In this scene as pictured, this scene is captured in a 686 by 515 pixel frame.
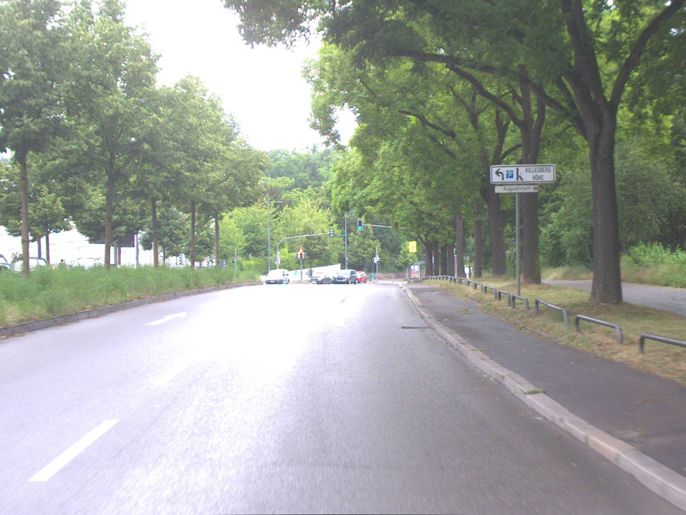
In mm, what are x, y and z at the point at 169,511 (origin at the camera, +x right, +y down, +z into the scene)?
(-961, 1397, 8122)

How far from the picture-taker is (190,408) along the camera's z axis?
42.6 ft

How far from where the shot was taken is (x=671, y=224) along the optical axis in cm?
5312

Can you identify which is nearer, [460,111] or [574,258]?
[460,111]

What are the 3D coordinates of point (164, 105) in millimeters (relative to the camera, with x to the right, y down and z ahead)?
(-4683, -3952, 38450)

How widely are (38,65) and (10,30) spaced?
954mm

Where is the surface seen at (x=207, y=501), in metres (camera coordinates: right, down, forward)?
(-0.78, 1.40, 8.51)

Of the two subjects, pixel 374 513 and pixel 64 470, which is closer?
pixel 374 513

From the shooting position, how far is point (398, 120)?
45.6m

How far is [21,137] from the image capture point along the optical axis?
30.3 metres

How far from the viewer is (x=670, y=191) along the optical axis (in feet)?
177

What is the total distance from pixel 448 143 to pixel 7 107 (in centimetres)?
2080

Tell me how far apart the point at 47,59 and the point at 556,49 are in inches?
462

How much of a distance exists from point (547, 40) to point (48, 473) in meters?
13.2

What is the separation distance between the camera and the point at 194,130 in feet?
131

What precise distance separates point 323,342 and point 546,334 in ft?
11.0

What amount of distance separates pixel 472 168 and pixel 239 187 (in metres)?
9.86

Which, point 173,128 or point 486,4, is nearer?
point 486,4

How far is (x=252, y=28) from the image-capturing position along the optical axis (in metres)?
27.6

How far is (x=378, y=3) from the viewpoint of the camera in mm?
22827

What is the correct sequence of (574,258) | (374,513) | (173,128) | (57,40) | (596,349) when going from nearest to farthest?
(374,513)
(596,349)
(57,40)
(173,128)
(574,258)

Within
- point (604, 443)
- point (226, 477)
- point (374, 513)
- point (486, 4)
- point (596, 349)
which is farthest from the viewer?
point (486, 4)

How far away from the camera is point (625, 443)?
1024cm
